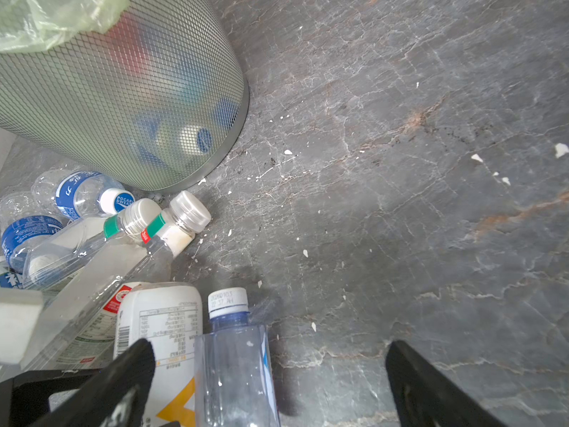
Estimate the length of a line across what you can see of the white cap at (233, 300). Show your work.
True size ≈ 3.1 cm
Opposite edges: (208, 306), (247, 298)
Size in the image = sqrt((247 - 208)^2 + (306 - 298)^2) = 40 px
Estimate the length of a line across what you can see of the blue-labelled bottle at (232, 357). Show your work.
True size ≈ 5.2 cm
Opposite edges: (195, 357), (269, 357)
Size in the image = 269 - 195 = 74 px
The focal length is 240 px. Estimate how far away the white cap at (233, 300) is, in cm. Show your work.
Depth = focal length * true size / size in the image = 240 * 3.1 / 40 = 18.6 cm
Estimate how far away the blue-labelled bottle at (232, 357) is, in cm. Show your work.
Depth = focal length * true size / size in the image = 240 * 5.2 / 74 = 16.9 cm
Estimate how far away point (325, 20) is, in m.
0.30
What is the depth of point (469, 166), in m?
0.19
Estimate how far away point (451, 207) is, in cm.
18.3
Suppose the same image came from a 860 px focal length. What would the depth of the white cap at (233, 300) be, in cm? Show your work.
Depth = focal length * true size / size in the image = 860 * 3.1 / 40 = 66.7 cm
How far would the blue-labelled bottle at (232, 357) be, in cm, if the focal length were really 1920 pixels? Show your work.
Depth = focal length * true size / size in the image = 1920 * 5.2 / 74 = 134.9 cm
